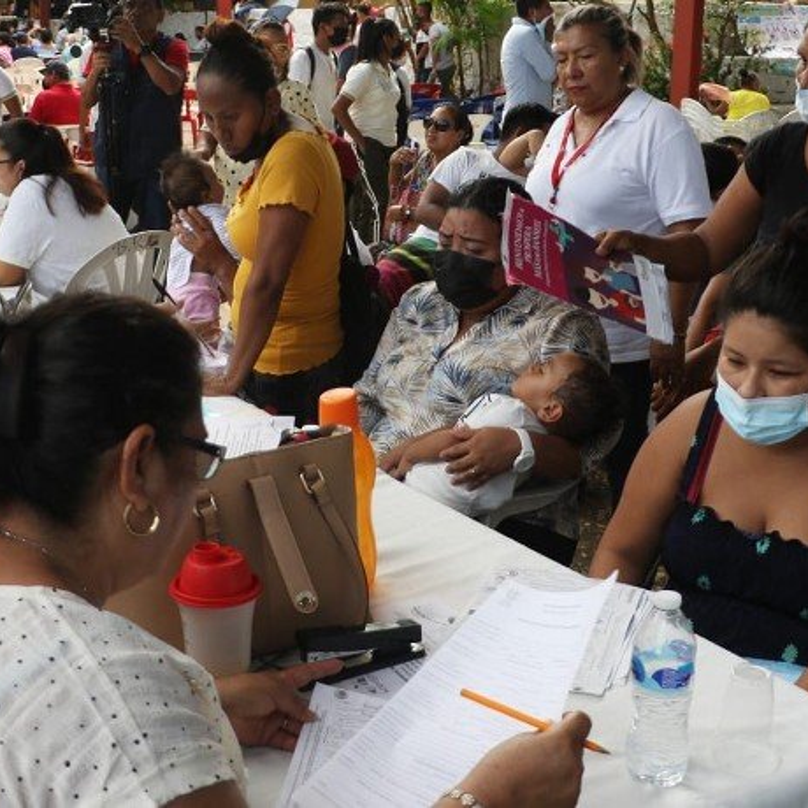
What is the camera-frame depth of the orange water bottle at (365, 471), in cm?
201.2
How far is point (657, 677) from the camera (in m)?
1.505
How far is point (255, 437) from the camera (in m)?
2.286
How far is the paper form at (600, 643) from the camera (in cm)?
175.9
